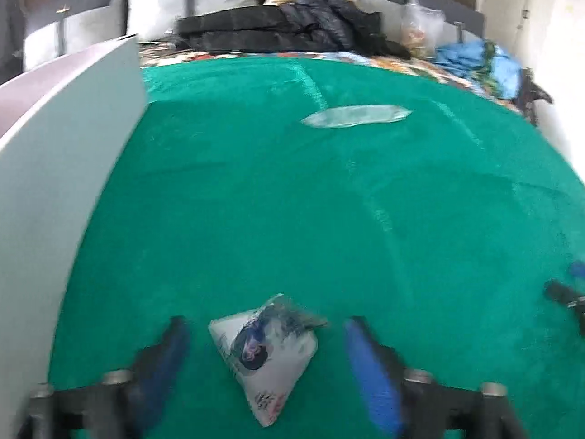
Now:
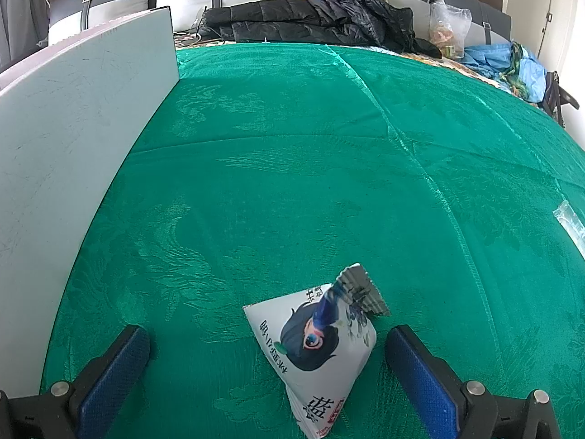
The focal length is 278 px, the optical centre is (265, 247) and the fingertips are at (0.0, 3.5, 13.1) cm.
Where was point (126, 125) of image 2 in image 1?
[101, 159]
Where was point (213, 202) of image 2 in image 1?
[179, 231]
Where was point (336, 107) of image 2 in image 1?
[293, 128]
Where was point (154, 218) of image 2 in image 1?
[130, 248]
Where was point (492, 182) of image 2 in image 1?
[441, 194]
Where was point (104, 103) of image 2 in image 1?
[82, 145]
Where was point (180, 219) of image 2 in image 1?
[152, 247]
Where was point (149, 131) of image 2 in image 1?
[122, 163]
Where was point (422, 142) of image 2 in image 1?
[374, 160]
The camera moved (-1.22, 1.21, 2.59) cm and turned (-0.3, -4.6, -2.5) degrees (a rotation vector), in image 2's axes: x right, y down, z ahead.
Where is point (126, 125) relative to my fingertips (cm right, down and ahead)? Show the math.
Match in image 1: (101, 159)
Lens distortion: too large to triangulate
Depth by eye ≈ 17.5 cm
Right of the camera ≈ -10.4 cm
Down from the camera ≈ -9.2 cm
From the fingertips = (right, down, depth) − fingertips = (-10.4, -9.2, 17.5) − (0.0, 3.5, 13.1) = (-10.4, -12.7, 4.4) cm
Between the fingers? no
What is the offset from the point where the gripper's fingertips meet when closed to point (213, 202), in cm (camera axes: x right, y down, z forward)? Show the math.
Match in image 1: (179, 231)
Lens distortion: small
Without the rotation = (179, 231) rotated by (0.3, 4.6, 2.5) degrees = (204, 227)
Parallax in y = 227 − 202 = 25 px
Pixels from centre = 227 − 247 = -20 px
Depth = (focal length × move down − pixels from centre × move ahead) ÷ parallax = (278 × 1.21 − (-20) × 2.59) ÷ 25 = (336.38 − (-51.8)) ÷ 25 = 388.18 ÷ 25 = 15.5 cm
Right of the camera = (x − centre x) × depth ÷ focal length = (213 − 265) × 15.5 ÷ 278 = -2.9 cm
Down from the camera = (y − centre y) × depth ÷ focal length = (202 − 247) × 15.5 ÷ 278 = -2.5 cm
From the fingertips = (right, down, depth) − fingertips = (-2.9, -2.5, 15.5) − (0.0, 3.5, 13.1) = (-2.9, -6.0, 2.4) cm
Between the fingers? no
